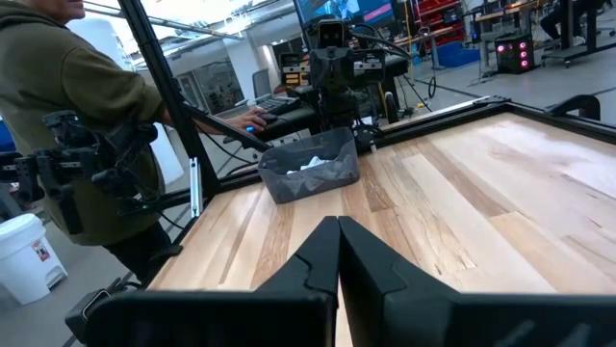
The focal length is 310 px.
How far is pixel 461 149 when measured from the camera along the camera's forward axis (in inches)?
23.40

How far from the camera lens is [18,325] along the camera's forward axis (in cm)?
221.7

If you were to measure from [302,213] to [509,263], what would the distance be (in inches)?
12.77

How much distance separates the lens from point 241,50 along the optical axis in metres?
5.291

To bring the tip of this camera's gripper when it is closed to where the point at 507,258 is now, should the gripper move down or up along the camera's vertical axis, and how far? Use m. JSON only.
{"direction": "down", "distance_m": 0.067}

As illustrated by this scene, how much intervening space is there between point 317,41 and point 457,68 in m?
6.103

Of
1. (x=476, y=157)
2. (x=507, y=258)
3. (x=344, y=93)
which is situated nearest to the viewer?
(x=507, y=258)

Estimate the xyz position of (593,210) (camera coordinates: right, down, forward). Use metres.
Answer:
(0.313, 0.039, 0.341)

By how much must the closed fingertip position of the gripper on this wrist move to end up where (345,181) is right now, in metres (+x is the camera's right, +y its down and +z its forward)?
(0.060, -0.006, 0.502)

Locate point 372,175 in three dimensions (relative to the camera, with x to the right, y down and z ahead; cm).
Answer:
(12.6, 0.2, 61.3)

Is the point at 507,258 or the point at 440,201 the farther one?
the point at 440,201

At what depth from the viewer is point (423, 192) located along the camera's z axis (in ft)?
1.618

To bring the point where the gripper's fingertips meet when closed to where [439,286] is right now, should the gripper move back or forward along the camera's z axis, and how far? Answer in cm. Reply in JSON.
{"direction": "back", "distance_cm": 4.9}

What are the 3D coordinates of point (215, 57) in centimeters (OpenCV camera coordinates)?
(-155.6, -195.5, 519.8)

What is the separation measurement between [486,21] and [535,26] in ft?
2.332

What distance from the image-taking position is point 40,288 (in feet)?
8.252

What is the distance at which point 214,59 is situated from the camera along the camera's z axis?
17.074ft

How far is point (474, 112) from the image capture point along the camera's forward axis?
72.6cm

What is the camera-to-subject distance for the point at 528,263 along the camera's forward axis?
0.304 meters

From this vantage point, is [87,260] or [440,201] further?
[87,260]

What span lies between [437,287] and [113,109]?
2.847ft

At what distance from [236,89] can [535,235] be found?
5.469 meters

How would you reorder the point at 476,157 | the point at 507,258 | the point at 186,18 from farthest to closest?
the point at 186,18 → the point at 476,157 → the point at 507,258

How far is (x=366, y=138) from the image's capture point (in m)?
0.742

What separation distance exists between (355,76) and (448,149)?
23.2 cm

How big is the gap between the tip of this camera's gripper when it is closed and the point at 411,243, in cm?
30.8
